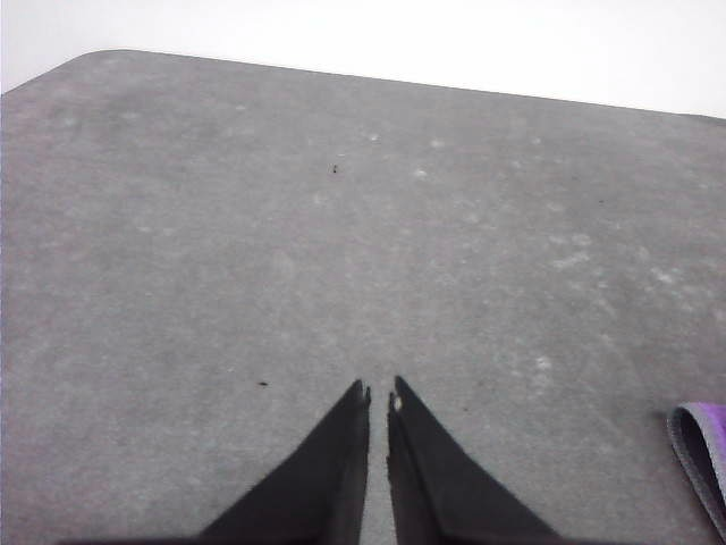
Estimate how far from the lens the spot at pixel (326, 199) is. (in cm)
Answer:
42.0 centimetres.
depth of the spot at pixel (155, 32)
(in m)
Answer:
0.677 metres.
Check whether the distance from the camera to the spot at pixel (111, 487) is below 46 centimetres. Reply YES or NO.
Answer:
YES.
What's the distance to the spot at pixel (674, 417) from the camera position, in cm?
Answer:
25.7 centimetres.
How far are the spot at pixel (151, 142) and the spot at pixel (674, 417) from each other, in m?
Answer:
0.451 metres.
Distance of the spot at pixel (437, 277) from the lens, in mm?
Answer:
348 millimetres.
